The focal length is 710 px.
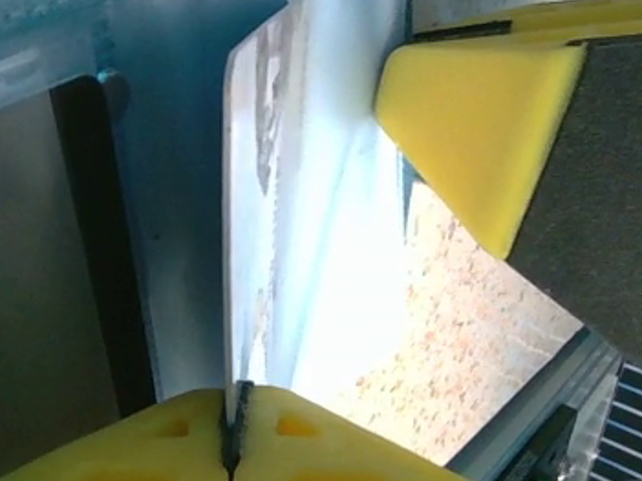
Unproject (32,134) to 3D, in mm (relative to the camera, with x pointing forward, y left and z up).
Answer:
(81, 34, 13)

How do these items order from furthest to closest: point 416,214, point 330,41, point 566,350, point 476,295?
point 566,350, point 476,295, point 416,214, point 330,41

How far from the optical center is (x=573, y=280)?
119 mm

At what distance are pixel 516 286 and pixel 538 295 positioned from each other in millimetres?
43

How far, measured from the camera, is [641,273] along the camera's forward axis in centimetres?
11.5

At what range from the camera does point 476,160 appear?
0.394 ft

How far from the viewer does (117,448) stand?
0.07 m

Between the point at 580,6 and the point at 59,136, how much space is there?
113 mm

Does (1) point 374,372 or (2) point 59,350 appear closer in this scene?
(2) point 59,350

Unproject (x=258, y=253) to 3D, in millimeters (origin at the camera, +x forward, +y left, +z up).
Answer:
(99, 9, -2)

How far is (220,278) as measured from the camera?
0.12 meters

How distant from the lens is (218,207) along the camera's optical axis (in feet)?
0.37

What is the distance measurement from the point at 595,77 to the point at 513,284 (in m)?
0.19

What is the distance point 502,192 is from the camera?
117 millimetres

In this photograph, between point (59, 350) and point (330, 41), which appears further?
point (330, 41)

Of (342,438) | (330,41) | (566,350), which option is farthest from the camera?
(566,350)

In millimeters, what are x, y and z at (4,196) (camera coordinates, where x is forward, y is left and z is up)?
(80, 37, 5)

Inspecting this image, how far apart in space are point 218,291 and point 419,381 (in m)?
0.13

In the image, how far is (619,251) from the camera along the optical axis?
115mm

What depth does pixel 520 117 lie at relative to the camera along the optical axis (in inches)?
4.44

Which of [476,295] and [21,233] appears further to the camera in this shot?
[476,295]

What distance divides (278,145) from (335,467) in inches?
1.92
